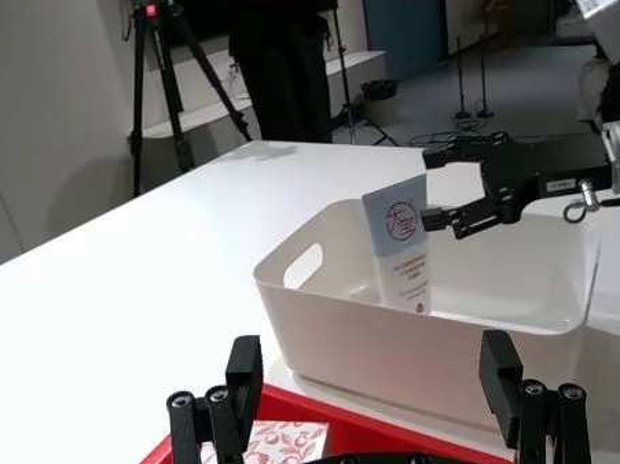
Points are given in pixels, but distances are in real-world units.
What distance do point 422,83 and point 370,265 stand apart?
13.224 ft

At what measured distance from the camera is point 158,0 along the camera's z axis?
1216 mm

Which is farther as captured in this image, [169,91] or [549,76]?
[549,76]

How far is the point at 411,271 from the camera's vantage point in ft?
1.761

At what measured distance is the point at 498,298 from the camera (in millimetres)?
606

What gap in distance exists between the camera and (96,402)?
583 mm

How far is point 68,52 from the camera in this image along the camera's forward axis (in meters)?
2.357

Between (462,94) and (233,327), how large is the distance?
350.1 centimetres

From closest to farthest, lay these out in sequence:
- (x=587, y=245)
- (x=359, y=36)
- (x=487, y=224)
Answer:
1. (x=487, y=224)
2. (x=587, y=245)
3. (x=359, y=36)

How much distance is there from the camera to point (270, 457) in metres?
0.382

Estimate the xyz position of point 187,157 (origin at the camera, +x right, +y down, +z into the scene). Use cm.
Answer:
(-28.0, -17.4, 126.5)

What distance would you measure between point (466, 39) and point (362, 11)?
1674mm

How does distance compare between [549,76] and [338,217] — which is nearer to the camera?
[338,217]

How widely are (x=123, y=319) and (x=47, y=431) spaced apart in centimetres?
18.2

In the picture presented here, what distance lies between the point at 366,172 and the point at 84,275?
1.730 ft

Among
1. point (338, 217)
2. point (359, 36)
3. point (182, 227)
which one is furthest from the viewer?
point (359, 36)

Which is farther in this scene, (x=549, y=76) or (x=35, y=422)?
(x=549, y=76)

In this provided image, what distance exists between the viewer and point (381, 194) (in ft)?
1.660

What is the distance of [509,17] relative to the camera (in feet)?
16.716

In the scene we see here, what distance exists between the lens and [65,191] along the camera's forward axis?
8.063ft

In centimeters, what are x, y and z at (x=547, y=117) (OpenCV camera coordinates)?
(147.7, -71.3, 322.7)

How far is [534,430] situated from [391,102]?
3343mm

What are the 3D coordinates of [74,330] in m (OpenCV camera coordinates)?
(-0.296, 0.123, 0.714)
